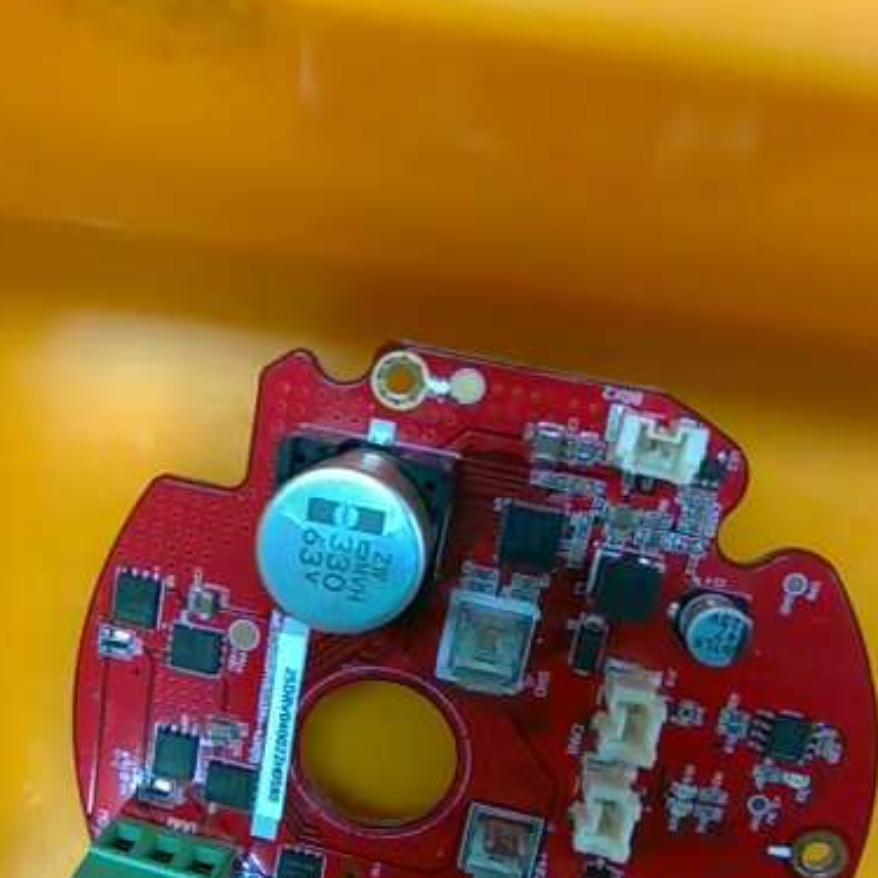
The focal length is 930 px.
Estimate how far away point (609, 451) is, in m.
0.103
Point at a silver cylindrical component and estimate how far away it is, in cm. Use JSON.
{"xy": [710, 627], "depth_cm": 10.5}
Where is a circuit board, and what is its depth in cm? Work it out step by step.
Pixel: (658, 778)
Edge pixels: (80, 650), (876, 752)
Span in pixels = √((876 - 80)² + (752 - 650)²) = 803 px
Actual span ≈ 9.6 cm
Depth = focal length · actual span / span in pixels = 930 · 9.6 / 803 = 11.1 cm
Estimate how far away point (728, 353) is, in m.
0.106
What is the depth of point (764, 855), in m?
0.111
